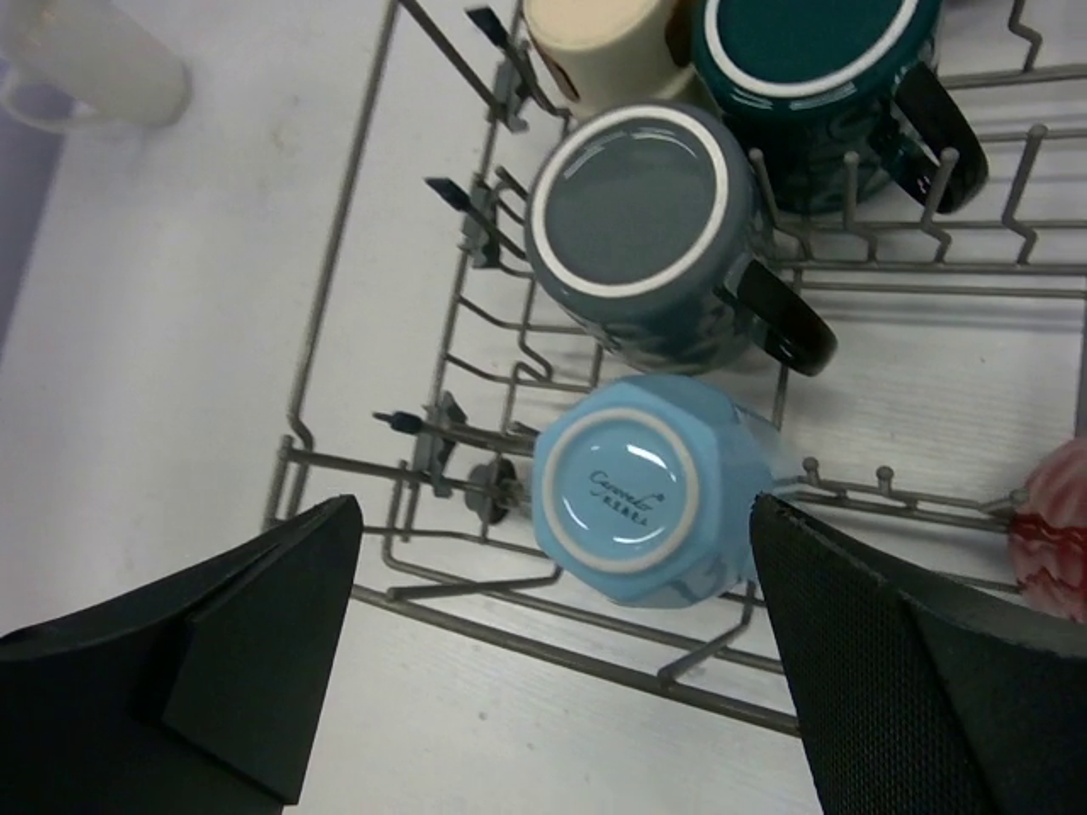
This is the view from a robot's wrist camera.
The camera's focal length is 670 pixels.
If the pale blue cup at (651, 474) were perfectly sharp in this shot, would any blur on the white cup at (80, 46) come from it being behind the focus or in front of the focus? Format: JSON Answer: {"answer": "behind the focus"}
To push the grey-teal mug at (647, 224) away from the white cup at (80, 46), which side of the grey-teal mug at (647, 224) does my hand go on, right or left, from the camera's view? Format: JSON Answer: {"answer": "left"}
If the dark teal cup at (817, 84) were turned to face the grey-teal mug at (647, 224), would it be facing to the right or left in the photo? Format: JSON Answer: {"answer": "left"}
If an object sitting exactly at the photo's centre swapped places with the dark teal cup at (817, 84), which way would that object move, left or right? Format: JSON Answer: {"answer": "right"}
If the camera were centred on the pale blue cup at (651, 474) and should pan to centre the white cup at (80, 46), which pan direction would be an error, left or right? Format: JSON Answer: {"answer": "right"}
If a gradient fades the image to black at its top edge, which of the grey-teal mug at (647, 224) or the dark teal cup at (817, 84) would be dimmed more? Format: JSON Answer: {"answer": "the dark teal cup"}
